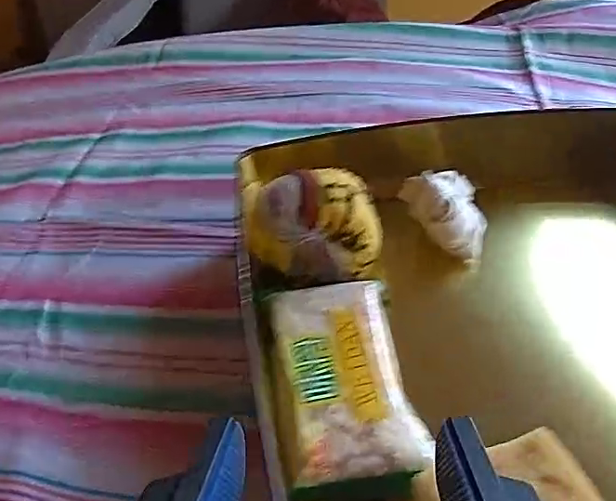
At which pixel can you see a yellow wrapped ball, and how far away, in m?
(320,225), 0.265 m

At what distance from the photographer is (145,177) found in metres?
0.387

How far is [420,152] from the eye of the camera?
12.94 inches

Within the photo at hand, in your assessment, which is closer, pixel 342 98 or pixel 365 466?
pixel 365 466

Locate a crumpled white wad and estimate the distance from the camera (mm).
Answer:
(445, 211), 278 mm

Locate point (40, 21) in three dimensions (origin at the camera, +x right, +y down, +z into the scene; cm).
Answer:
(-70.3, -60.0, 129.3)

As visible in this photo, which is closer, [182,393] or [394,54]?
[182,393]

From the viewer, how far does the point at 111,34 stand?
28.48 inches

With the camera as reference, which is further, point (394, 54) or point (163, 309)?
point (394, 54)

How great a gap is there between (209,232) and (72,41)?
49.1 cm

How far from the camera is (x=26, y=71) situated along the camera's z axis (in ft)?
1.844

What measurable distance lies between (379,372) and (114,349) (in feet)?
0.454

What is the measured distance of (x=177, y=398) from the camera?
254 mm

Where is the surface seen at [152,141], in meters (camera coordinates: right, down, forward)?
(-0.119, -0.084, 0.422)

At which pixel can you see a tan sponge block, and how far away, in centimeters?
[557, 485], 17.3 centimeters

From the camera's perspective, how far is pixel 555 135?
1.080 feet

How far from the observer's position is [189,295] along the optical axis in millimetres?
302

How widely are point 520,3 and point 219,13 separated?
1.958 feet

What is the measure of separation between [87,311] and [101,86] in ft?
0.948

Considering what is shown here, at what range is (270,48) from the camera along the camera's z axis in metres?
0.515
